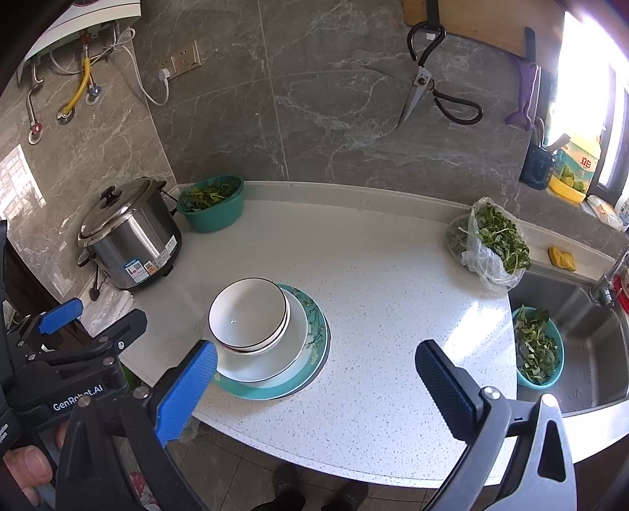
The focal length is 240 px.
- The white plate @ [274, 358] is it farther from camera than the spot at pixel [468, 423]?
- Yes
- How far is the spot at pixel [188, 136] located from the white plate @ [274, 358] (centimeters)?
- About 65.2 centimeters.
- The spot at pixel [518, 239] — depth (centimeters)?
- That's 36.6 centimeters.
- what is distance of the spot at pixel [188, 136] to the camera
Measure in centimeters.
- I'd estimate 55.6 centimeters.
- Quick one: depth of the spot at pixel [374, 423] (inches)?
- Looks like 11.1 inches.
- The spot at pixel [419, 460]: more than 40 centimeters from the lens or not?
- No
